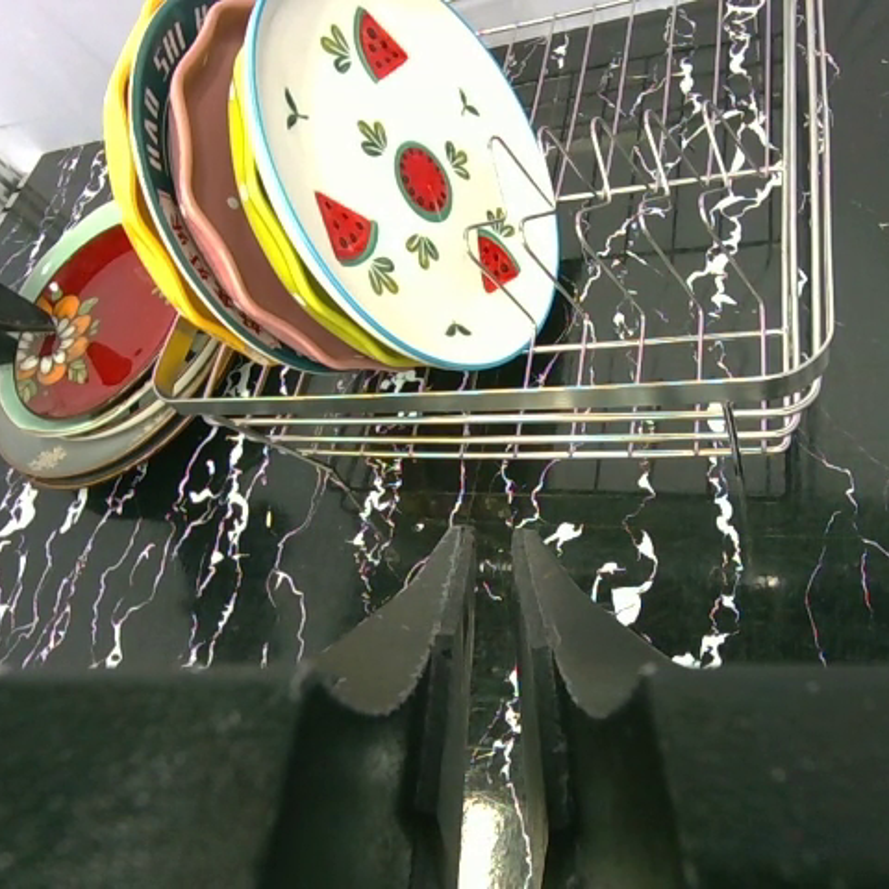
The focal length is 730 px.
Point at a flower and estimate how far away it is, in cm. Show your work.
Position in the image: (45, 356)
Edge pixels: (35, 379), (76, 296)
Apparent span = sqrt((76 - 35)^2 + (379 - 296)^2) = 93 px
Real span ≈ 6.8 cm
Distance = focal length * real span / apparent span = 730 * 6.8 / 93 = 53.4 cm
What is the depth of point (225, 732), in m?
0.038
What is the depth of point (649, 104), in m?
0.487
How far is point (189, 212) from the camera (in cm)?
30.6
